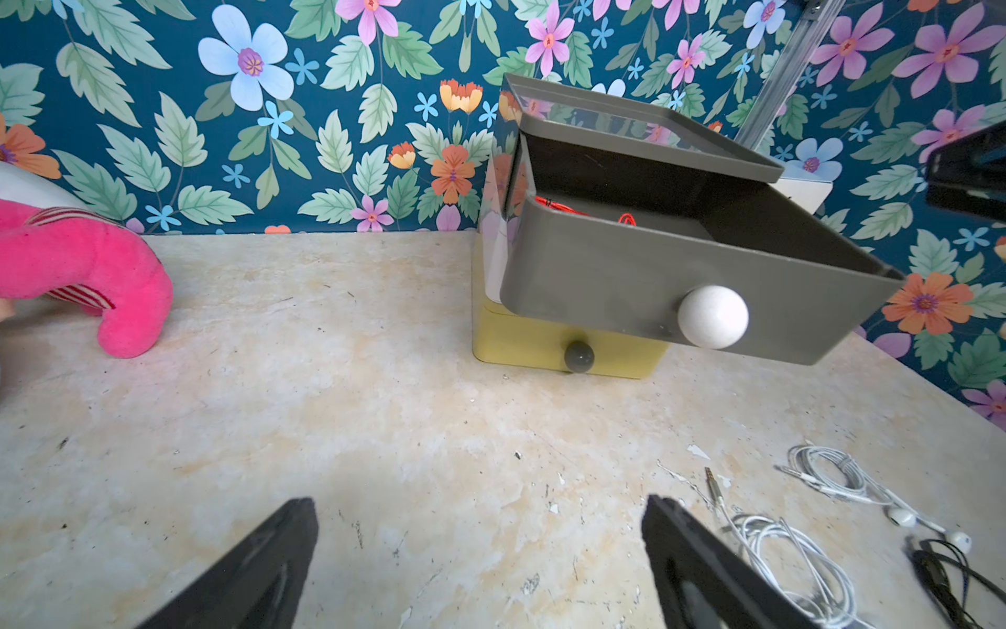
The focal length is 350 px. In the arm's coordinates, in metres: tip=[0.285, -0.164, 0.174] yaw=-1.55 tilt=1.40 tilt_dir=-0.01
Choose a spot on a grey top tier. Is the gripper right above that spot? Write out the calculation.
Grey top tier: pixel (599, 283)
Spot straight below the gripper: below the image
Error right in the image ≈ 0.054 m
Error up in the image ≈ 0.104 m
Image right, in the arm's axes = (cos(yaw), sin(yaw)) = (cos(-1.55), sin(-1.55)) = (0.021, -1.000)
Image up, in the arm's axes = (-sin(yaw), cos(yaw)) = (1.000, 0.021)
Move = error right × image right + error up × image up = 0.054 × (0.021, -1.000) + 0.104 × (1.000, 0.021) = (0.105, -0.052) m
Target = tip + move = (0.285, -0.164) + (0.105, -0.052) = (0.390, -0.216) m
Length of the move = √(0.105² + (-0.052)²) = 0.117 m
Lined up (within 0.02 m)? 0.117 ≥ 0.02, so no
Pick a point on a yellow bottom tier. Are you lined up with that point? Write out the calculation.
Yellow bottom tier: pixel (523, 339)
Spot straight below the gripper: below the image
Error right in the image ≈ 0.057 m
Error up in the image ≈ 0.217 m
Image right, in the arm's axes = (cos(yaw), sin(yaw)) = (cos(-1.55), sin(-1.55)) = (0.021, -1.000)
Image up, in the arm's axes = (-sin(yaw), cos(yaw)) = (1.000, 0.021)
Move = error right × image right + error up × image up = 0.057 × (0.021, -1.000) + 0.217 × (1.000, 0.021) = (0.218, -0.052) m
Target = tip + move = (0.285, -0.164) + (0.218, -0.052) = (0.503, -0.216) m
Length of the move = √(0.218² + (-0.052)²) = 0.224 m
Lined up (within 0.02 m)? 0.224 ≥ 0.02, so no
